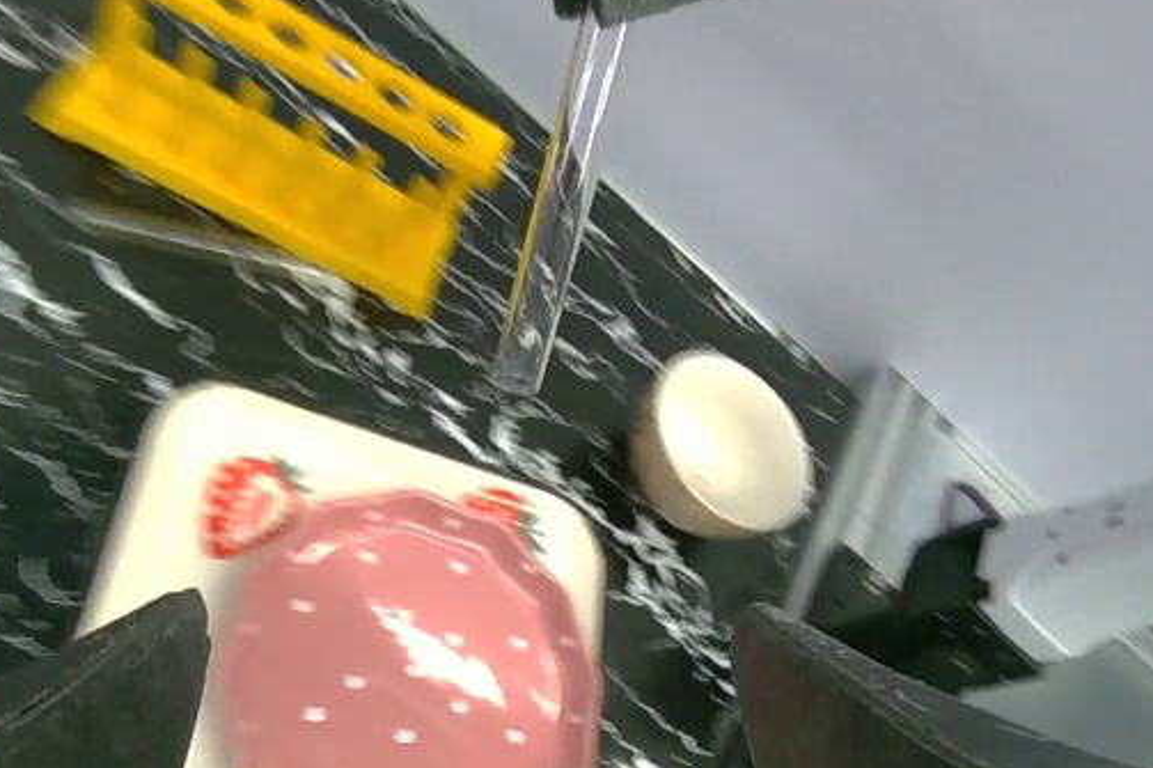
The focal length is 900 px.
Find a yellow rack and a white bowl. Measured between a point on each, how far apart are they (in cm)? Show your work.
Yellow rack: pixel (157, 115), depth: about 51.0 cm
White bowl: pixel (723, 455), depth: about 57.0 cm
Gap across the image: about 39.0 cm
Depth gap = 57.0 - 51.0 = 6.0 cm
Straight-line distance = sqrt(gap across the image^2 + depth gap^2) = sqrt(39.0^2 + 6.0^2) = 39.5 cm
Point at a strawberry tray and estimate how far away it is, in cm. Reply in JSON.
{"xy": [230, 466], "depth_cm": 45.6}
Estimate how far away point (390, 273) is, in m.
0.54
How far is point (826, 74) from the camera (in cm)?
63.5
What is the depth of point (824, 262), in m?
0.73
